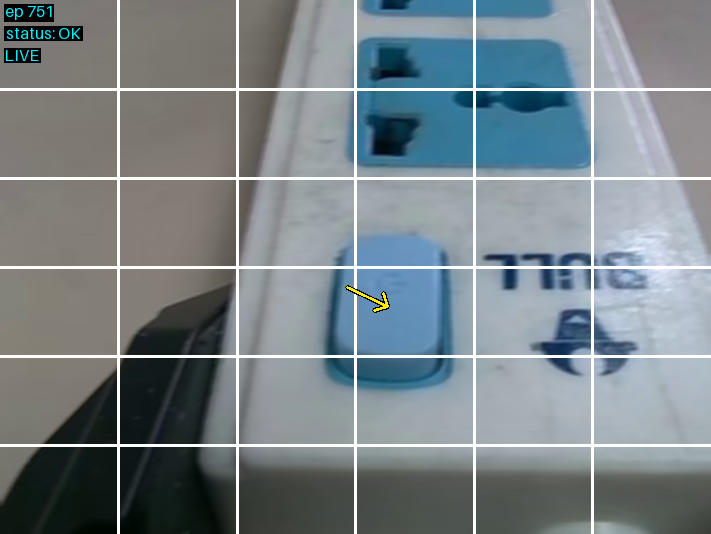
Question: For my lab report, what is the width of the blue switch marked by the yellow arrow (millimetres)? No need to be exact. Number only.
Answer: 13

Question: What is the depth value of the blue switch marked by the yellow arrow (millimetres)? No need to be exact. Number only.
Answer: 78

